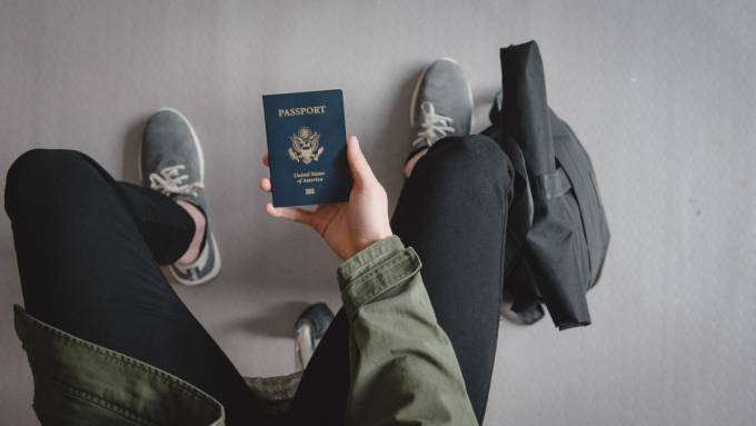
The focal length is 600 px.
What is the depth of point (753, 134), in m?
0.993
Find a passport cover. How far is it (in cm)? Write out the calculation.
Pixel: (307, 148)
Opposite edges: (300, 92), (314, 204)
Size in the image = √((314 - 300)² + (204 - 92)²) = 113 px
Actual size ≈ 12.5 cm
Depth = focal length × actual size / size in the image = 600 × 12.5 / 113 = 66.4 cm
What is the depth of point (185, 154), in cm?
98.4
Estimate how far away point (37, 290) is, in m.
0.613
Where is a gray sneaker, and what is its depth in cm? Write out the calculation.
Pixel: (179, 181)
Opposite edges: (159, 110), (206, 281)
Size in the image = √((206 - 159)² + (281 - 110)²) = 177 px
Actual size ≈ 29.0 cm
Depth = focal length × actual size / size in the image = 600 × 29.0 / 177 = 98.3 cm
